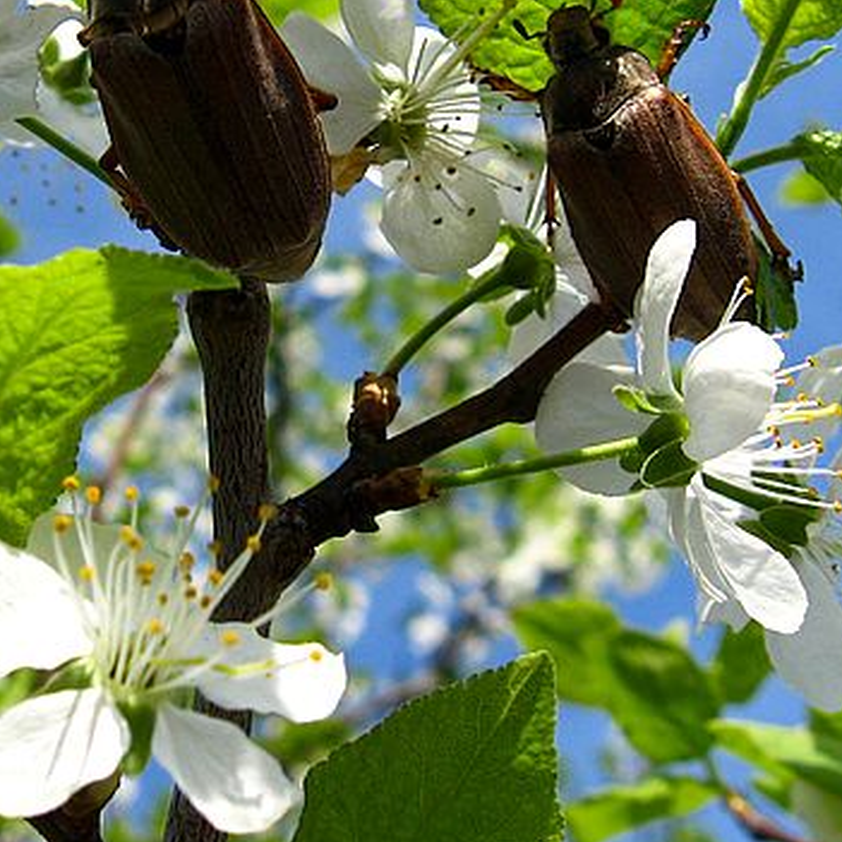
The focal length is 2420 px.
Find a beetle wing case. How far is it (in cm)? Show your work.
Pixel: (219, 133)
Endpoints: (166, 1), (289, 279)
Apparent size = sqrt((289 - 166)^2 + (279 - 1)^2) = 304 px
Physical size: about 1.8 cm
Distance = focal length * physical size / apparent size = 2420 * 1.8 / 304 = 14.3 cm
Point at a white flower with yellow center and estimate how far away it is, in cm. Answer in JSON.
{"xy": [737, 473], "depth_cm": 15.8}
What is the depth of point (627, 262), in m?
0.145
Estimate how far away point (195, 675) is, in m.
0.135
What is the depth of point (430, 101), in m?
0.160
